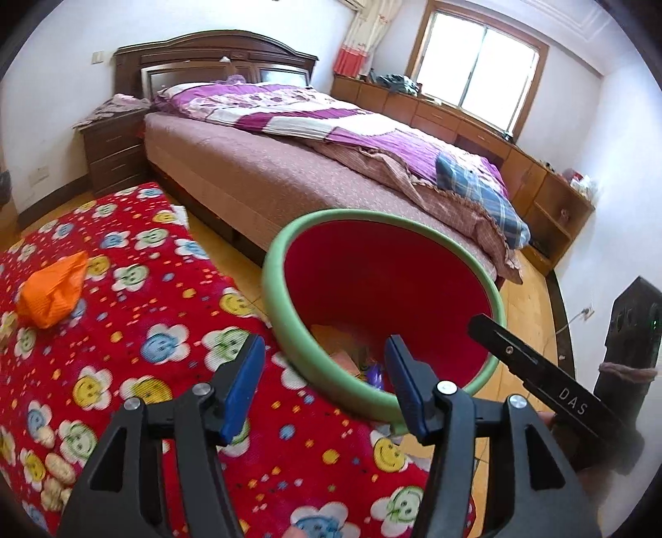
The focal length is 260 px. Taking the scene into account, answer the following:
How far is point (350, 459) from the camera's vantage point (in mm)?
125

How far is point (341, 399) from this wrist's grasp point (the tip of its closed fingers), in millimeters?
53

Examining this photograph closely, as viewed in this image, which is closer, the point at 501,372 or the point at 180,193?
the point at 501,372

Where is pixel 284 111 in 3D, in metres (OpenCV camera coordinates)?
(-0.233, -0.879, 1.161)

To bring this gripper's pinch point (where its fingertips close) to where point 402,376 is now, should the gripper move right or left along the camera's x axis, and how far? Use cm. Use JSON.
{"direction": "right", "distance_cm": 2.8}

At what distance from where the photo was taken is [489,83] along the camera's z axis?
6.314 ft

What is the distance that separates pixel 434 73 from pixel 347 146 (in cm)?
289.7

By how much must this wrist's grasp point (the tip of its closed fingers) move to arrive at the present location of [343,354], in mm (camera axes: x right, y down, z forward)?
(23, 88, 243)

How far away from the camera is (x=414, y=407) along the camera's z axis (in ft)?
0.236

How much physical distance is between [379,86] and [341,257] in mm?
3033

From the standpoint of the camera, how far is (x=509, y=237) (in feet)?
1.699

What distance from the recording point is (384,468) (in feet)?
0.403

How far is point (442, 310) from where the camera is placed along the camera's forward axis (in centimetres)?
31.1

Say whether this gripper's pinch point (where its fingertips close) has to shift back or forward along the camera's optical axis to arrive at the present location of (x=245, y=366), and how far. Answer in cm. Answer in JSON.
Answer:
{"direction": "back", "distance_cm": 4.2}

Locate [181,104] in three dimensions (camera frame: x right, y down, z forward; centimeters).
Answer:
(-81.1, -93.6, 100.6)

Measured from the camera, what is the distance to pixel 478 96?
2102 millimetres

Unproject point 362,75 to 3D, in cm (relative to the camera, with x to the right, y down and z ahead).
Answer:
(43.7, -249.9, 246.7)

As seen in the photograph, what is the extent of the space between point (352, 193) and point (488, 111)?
9.664ft

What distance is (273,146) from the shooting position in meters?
0.806

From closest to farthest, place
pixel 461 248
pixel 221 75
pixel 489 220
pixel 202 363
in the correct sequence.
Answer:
pixel 202 363, pixel 461 248, pixel 489 220, pixel 221 75

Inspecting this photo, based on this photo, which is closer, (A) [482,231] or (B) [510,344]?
(B) [510,344]

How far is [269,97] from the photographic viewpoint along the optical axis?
1.432 metres

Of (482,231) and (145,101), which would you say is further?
(145,101)

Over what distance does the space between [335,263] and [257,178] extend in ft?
1.729

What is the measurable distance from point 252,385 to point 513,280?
0.672 m

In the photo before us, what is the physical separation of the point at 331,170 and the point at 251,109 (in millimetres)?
792

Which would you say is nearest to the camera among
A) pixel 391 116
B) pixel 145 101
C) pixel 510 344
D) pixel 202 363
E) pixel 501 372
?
pixel 510 344
